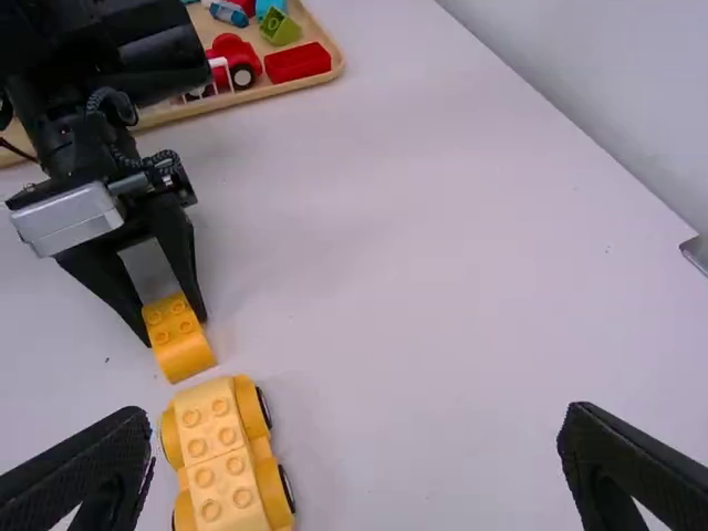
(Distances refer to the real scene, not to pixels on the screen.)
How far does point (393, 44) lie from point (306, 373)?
0.414 metres

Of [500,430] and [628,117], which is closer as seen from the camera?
[500,430]

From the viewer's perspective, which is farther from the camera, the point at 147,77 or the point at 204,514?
the point at 147,77

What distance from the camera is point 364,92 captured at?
46.2cm

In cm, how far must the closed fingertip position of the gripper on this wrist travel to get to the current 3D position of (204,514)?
16.0

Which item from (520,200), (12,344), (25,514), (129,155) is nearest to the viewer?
(25,514)

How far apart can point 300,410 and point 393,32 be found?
46.7 cm

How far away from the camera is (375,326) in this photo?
312mm

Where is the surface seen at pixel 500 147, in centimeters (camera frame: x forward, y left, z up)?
(42.1, -14.1, 12.0)

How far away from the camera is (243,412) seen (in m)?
0.242

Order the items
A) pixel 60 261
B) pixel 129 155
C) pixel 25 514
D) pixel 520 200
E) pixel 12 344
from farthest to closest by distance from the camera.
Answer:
1. pixel 520 200
2. pixel 12 344
3. pixel 129 155
4. pixel 60 261
5. pixel 25 514

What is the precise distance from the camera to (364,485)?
255 mm

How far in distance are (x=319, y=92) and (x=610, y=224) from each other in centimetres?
31.1

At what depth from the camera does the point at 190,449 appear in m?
0.225

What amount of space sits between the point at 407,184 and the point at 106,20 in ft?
0.810

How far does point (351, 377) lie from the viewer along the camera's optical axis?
0.291 m

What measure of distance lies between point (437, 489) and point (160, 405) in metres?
0.180

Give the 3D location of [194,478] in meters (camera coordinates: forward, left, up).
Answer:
(0.217, 0.081, -0.105)

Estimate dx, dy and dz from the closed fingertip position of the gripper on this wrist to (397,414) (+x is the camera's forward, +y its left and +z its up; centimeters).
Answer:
(18.3, -2.6, -5.7)

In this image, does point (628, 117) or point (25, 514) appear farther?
point (628, 117)

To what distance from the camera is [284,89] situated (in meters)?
0.448

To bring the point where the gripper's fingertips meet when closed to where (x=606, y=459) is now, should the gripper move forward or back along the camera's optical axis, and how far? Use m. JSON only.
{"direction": "back", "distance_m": 0.017}

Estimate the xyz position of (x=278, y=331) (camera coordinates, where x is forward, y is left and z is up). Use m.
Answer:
(0.308, 0.055, -0.043)

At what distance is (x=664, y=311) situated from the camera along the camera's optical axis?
0.325 m

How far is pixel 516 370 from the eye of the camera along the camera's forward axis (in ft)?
0.973

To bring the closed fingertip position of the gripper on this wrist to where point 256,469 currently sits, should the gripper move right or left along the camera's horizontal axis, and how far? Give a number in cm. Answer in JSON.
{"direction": "left", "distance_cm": 5.3}

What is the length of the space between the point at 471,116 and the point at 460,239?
0.535 ft
